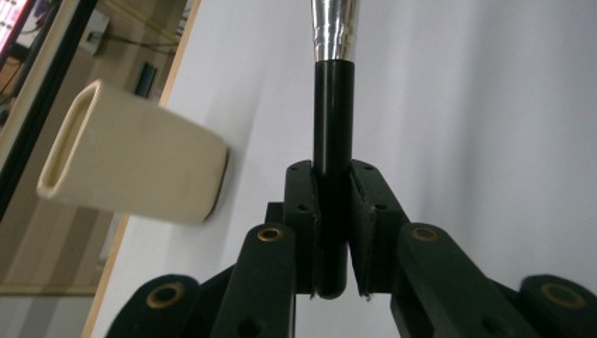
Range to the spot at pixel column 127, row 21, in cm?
130.0 centimeters
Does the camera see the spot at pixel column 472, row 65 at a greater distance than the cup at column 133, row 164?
No
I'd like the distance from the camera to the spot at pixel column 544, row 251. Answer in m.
0.109 meters
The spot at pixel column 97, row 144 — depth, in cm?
18.7 centimeters
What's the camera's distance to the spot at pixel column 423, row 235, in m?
0.066 meters
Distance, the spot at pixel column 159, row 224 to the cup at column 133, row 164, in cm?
15.7 centimeters
